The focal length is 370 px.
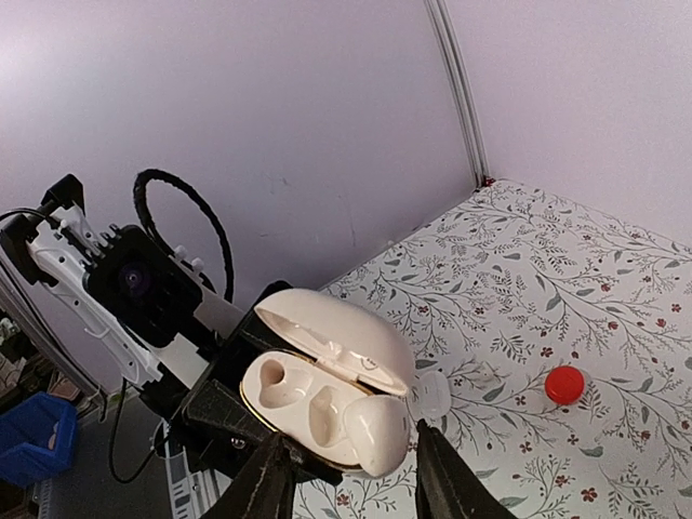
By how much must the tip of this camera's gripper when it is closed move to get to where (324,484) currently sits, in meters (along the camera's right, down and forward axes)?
(-0.028, 0.222, 0.294)

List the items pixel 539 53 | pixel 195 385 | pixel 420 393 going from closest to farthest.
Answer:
pixel 195 385
pixel 420 393
pixel 539 53

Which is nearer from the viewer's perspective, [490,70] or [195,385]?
[195,385]

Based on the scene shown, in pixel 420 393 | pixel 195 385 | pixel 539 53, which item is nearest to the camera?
pixel 195 385

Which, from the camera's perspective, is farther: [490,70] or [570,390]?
[490,70]

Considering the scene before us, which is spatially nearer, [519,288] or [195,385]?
[195,385]

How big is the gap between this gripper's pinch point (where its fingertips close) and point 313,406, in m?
0.016

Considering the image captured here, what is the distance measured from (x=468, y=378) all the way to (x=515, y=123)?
0.529 m

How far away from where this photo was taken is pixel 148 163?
558 mm

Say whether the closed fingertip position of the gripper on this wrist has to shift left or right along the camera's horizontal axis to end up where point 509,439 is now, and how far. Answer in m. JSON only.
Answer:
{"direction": "right", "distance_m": 0.182}

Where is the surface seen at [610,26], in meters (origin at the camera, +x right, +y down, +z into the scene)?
(0.387, -0.339, 0.370)

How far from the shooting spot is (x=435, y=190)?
83.4cm

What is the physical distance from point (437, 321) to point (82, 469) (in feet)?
2.365

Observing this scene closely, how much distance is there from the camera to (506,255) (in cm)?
59.8

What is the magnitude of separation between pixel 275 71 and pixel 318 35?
109 millimetres

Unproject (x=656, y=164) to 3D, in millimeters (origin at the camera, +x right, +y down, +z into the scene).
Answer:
(488, -146, 425)

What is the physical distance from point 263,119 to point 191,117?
0.128 m

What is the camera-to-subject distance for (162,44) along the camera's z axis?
1.608 feet

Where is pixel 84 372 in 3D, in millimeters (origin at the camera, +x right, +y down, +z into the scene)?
(-557, 244, 620)

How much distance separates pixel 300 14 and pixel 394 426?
2.257 feet

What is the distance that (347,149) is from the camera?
0.707 meters

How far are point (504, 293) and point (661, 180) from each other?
0.330 metres

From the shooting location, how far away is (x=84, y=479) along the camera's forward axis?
482 millimetres

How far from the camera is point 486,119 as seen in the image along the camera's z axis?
747mm

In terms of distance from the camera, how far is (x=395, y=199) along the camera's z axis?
0.797 meters

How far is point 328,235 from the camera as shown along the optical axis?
759 mm

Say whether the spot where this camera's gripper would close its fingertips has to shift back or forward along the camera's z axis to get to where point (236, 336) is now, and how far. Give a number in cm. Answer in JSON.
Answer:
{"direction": "forward", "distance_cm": 7.1}
